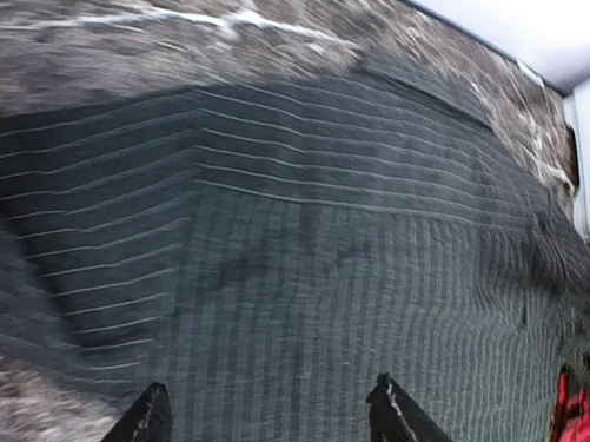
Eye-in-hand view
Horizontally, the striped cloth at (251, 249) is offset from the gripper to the left.
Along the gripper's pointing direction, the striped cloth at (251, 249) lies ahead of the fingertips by 0.14 m.
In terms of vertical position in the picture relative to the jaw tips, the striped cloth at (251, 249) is further up.
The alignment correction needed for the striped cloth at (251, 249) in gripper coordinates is 0.01 m to the left and 0.04 m down.
